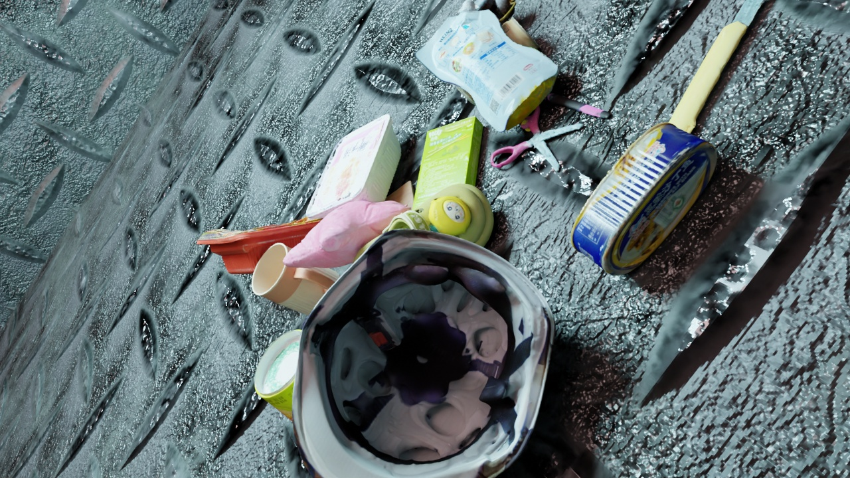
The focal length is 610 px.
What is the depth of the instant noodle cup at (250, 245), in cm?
99.6
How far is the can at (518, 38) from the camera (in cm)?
83.8
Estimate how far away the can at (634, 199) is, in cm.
56.8
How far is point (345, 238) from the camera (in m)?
0.788
